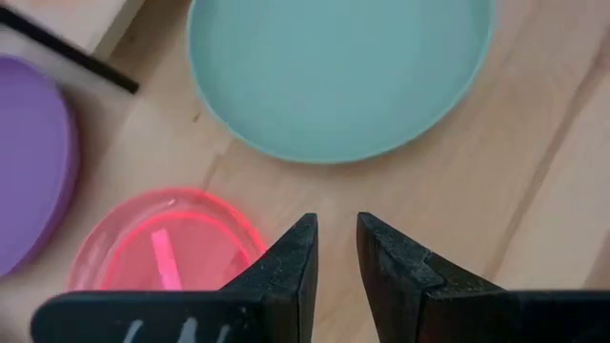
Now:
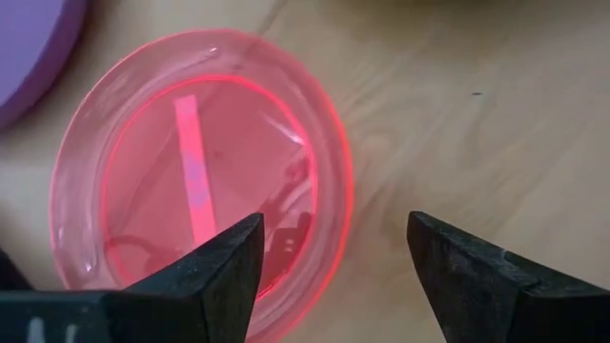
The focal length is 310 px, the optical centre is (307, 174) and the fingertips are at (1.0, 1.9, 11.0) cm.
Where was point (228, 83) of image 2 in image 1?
[188, 219]
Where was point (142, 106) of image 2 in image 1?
[127, 239]
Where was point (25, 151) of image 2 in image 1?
[36, 282]
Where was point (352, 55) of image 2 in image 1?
[269, 195]
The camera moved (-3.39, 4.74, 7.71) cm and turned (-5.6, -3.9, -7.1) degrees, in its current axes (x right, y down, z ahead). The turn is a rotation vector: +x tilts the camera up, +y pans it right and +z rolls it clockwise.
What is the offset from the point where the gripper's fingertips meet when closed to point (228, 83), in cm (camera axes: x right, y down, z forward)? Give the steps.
In image 1: (188, 219)
Lens distortion: small
Corrected for the turn = (188, 219) rotated by (5.6, 3.9, 7.1) degrees = (210, 175)
Disparity in y = 175 − 83 = 92 px
Pixels from centre = 175 − 174 = 1 px
Depth = (focal length × move down − pixels from centre × move ahead) ÷ disparity = (310 × 4.74 − 1 × 7.71) ÷ 92 = (1469.4 − 7.71) ÷ 92 = 1461.69 ÷ 92 = 15.9 cm
Right of the camera = (x − centre x) × depth ÷ focal length = (228 − 307) × 15.9 ÷ 310 = -4.1 cm
Down from the camera = (y − centre y) × depth ÷ focal length = (83 − 174) × 15.9 ÷ 310 = -4.7 cm
Offset = (right, down, depth) − fingertips = (-4.1, -4.7, 15.9) − (1.0, 1.9, 11.0) = (-5.1, -6.6, 4.9) cm
Between the fingers? no
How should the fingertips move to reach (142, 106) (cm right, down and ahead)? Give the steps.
In image 1: (127, 239)
Lens distortion: small
Corrected for the turn = (127, 239) rotated by (5.6, 3.9, 7.1) degrees = (152, 186)
Disparity in y = 186 − 106 = 80 px
Pixels from centre = 186 − 174 = 12 px
Depth = (focal length × move down − pixels from centre × move ahead) ÷ disparity = (310 × 4.74 − 12 × 7.71) ÷ 80 = (1469.4 − 92.52) ÷ 80 = 1376.88 ÷ 80 = 17.2 cm
Right of the camera = (x − centre x) × depth ÷ focal length = (142 − 307) × 17.2 ÷ 310 = -9.2 cm
Down from the camera = (y − centre y) × depth ÷ focal length = (106 − 174) × 17.2 ÷ 310 = -3.8 cm
Offset = (right, down, depth) − fingertips = (-9.2, -3.8, 17.2) − (1.0, 1.9, 11.0) = (-10.2, -5.7, 6.2) cm
Between the fingers? no
